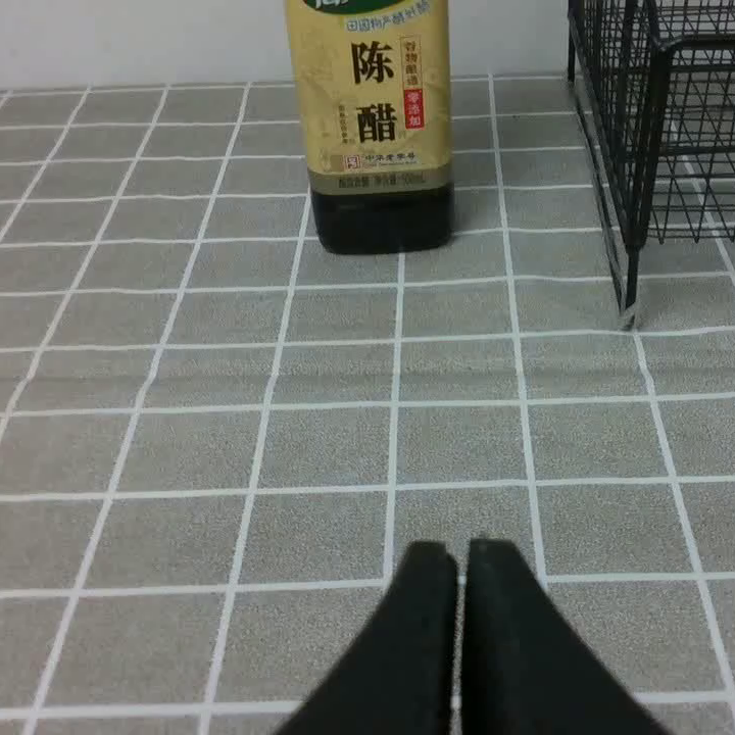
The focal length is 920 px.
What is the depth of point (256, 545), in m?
0.294
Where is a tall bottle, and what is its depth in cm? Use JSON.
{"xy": [372, 62], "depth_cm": 35.5}
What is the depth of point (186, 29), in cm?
53.4
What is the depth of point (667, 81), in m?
0.298
